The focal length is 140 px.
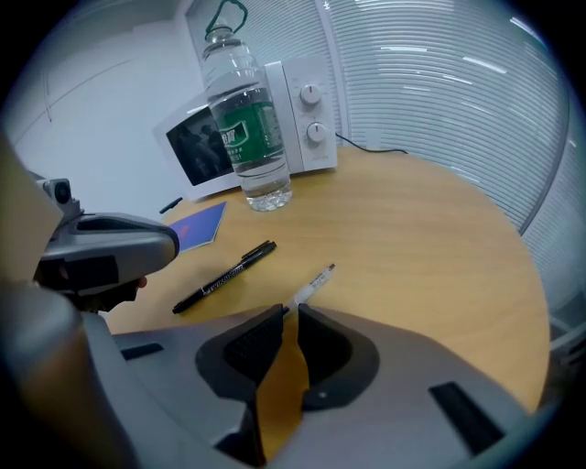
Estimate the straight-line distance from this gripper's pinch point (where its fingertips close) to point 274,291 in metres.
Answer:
0.027

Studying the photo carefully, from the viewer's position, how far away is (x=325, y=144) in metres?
0.259

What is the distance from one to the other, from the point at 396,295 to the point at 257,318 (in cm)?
11.5

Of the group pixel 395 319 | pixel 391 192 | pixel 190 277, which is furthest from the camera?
pixel 391 192

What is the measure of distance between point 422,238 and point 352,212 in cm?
10.2

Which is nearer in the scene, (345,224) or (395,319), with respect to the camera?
(395,319)

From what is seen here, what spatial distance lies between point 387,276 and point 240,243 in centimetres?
18.8

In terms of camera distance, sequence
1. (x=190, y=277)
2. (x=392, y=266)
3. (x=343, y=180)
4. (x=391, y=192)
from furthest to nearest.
(x=343, y=180) > (x=391, y=192) > (x=190, y=277) > (x=392, y=266)

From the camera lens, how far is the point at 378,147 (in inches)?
19.22

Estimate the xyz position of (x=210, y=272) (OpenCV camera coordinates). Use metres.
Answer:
(-0.111, 0.048, 0.166)

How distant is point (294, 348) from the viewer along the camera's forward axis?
0.299 feet

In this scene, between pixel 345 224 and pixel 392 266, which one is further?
pixel 345 224

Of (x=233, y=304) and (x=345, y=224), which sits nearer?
(x=233, y=304)

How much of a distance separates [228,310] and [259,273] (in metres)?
0.052

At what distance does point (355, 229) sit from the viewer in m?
0.168

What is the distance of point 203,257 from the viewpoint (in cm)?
18.9

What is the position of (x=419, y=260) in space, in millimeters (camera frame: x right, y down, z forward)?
(133, 25, 116)

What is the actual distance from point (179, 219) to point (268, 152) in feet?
1.112

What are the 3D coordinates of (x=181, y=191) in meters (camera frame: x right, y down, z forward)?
(-1.054, -0.424, 1.067)

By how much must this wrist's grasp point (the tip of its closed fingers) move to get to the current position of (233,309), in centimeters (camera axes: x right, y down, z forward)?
(-5.3, 2.0, 1.7)

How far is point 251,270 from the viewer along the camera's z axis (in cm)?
15.6

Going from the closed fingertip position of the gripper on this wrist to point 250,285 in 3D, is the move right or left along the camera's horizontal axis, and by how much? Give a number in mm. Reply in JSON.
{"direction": "left", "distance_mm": 39}

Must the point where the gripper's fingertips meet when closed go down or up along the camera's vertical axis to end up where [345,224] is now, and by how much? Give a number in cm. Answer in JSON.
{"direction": "up", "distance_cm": 6.9}

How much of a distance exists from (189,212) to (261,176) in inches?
11.34

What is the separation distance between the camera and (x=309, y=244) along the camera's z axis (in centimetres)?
16.7

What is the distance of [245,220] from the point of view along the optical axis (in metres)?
0.237

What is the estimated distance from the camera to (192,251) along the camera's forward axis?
0.207 m
